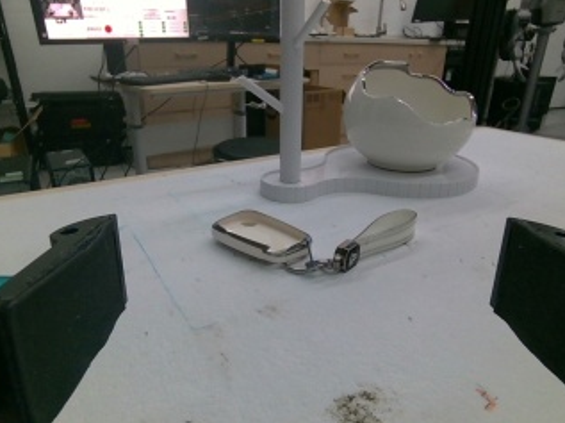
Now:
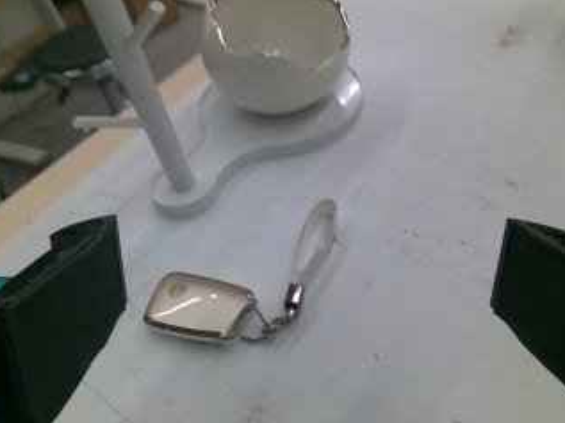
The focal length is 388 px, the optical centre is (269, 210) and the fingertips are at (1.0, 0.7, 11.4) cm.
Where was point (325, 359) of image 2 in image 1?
[355, 302]
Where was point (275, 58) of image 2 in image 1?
[405, 106]
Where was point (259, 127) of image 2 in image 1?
[371, 172]
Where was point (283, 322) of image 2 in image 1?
[328, 265]
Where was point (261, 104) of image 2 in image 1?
[378, 151]
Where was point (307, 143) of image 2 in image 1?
[408, 187]
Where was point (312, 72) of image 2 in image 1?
[433, 124]
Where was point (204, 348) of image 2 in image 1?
[248, 263]
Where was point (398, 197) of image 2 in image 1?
[485, 239]
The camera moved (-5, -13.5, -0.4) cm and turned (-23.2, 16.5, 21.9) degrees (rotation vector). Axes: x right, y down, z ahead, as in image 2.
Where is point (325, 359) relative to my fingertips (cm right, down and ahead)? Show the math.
Same point in image 1: (355, 302)
Lens distortion: small
Corrected for the turn = (355, 302) rotated by (23.2, -16.5, -21.9) degrees = (240, 128)
Shift in y = 128 - 359 = -231 px
Pixels from centre = 128 - 210 = -82 px
Depth = (focal length × move down - pixels from centre × move ahead) / shift = (388 × (-13.5) - (-82) × (-0.4)) / (-231) = (-5238 - 32.8) / (-231) = -5270.8 / (-231) = 22.8 cm
Right of the camera = (x - centre x) × depth / focal length = (325 - 269) × 22.8 / 388 = 3.3 cm
Down from the camera = (y - centre y) × depth / focal length = (359 - 210) × 22.8 / 388 = 8.8 cm
Offset = (right, down, depth) - fingertips = (3.3, 8.8, 22.8) - (1.0, 0.7, 11.4) = (2.3, 8.1, 11.4) cm
Between the fingers? no
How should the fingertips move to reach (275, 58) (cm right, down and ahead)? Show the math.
Same point in image 1: (405, 106)
Lens distortion: small
Corrected for the turn = (405, 106) rotated by (23.2, -16.5, -21.9) degrees = (216, -115)
Shift in y = -115 - 58 = -173 px
Pixels from centre = -115 - 210 = -325 px
Depth = (focal length × move down - pixels from centre × move ahead) / shift = (388 × (-13.5) - (-325) × (-0.4)) / (-173) = (-5238 - 130) / (-173) = -5368 / (-173) = 31.0 cm
Right of the camera = (x - centre x) × depth / focal length = (275 - 269) × 31.0 / 388 = 0.5 cm
Down from the camera = (y - centre y) × depth / focal length = (58 - 210) × 31.0 / 388 = -12.1 cm
Offset = (right, down, depth) - fingertips = (0.5, -12.1, 31.0) - (1.0, 0.7, 11.4) = (-0.5, -12.8, 19.6) cm
Between the fingers? no
